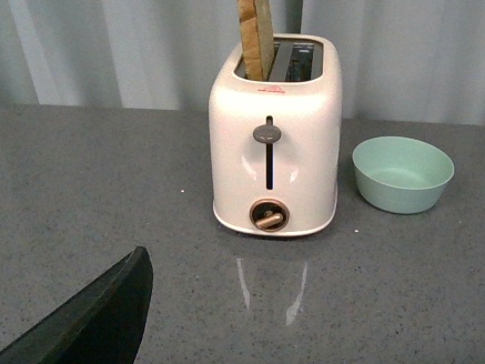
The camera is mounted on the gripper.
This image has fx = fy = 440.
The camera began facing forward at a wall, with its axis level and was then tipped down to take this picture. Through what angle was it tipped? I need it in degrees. 33
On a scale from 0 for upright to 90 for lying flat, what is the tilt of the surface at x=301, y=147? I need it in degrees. 1
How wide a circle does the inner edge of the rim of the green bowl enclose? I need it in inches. 4.7
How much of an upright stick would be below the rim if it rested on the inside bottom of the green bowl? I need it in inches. 1.7
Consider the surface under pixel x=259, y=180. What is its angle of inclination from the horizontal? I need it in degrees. 89
